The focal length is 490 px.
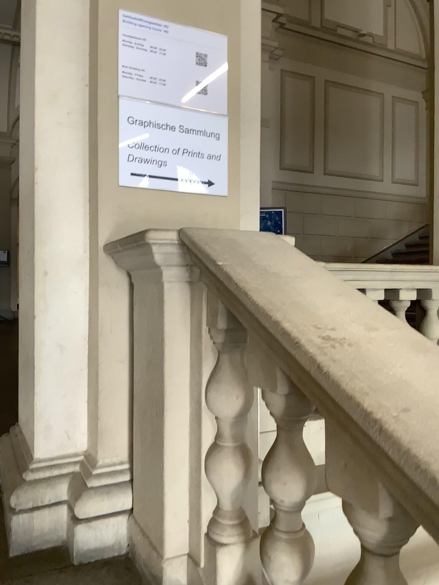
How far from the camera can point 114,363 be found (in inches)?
65.9

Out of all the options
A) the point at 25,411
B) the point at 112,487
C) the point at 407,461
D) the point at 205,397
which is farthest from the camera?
the point at 25,411

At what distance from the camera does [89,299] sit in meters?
1.78

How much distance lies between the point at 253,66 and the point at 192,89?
43cm

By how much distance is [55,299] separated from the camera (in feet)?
5.66

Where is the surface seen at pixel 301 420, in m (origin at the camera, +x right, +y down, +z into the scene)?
(0.17, 0.27, 0.99)

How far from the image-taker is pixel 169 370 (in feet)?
4.54

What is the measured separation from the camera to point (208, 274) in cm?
110

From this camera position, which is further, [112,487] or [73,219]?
[73,219]

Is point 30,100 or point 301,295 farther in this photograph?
point 30,100

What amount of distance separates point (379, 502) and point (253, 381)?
38 cm

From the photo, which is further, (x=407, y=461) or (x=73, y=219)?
(x=73, y=219)

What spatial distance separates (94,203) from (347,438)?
4.32 ft

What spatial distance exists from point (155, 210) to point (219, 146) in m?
0.37

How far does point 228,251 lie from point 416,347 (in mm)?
466

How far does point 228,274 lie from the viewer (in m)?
1.01

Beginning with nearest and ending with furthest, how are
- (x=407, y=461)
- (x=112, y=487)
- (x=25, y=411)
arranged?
(x=407, y=461) < (x=112, y=487) < (x=25, y=411)

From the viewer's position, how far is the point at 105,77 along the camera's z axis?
1661 mm

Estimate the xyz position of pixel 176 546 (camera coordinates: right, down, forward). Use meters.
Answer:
(-0.12, 0.72, 1.35)

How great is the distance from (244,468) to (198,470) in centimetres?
22

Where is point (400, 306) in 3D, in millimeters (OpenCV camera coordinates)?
(1020, 113, 2746)

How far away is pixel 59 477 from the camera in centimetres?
166

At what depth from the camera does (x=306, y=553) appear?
1026 millimetres
